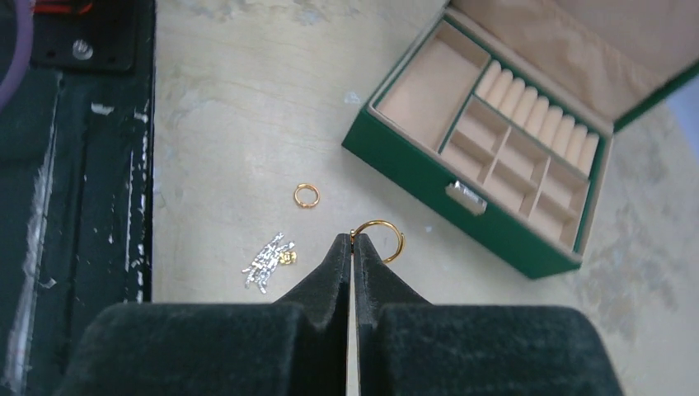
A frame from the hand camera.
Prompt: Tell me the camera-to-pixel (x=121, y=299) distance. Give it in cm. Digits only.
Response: 23.9

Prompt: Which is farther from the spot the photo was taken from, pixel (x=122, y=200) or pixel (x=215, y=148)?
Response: pixel (x=215, y=148)

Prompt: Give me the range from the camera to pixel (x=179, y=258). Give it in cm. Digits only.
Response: 26.2

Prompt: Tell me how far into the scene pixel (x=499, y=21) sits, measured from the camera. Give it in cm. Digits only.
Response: 36.6

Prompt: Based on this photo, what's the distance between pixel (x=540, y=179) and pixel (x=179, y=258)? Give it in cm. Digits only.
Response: 31.4

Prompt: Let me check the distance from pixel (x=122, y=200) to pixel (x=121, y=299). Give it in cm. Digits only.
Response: 7.2

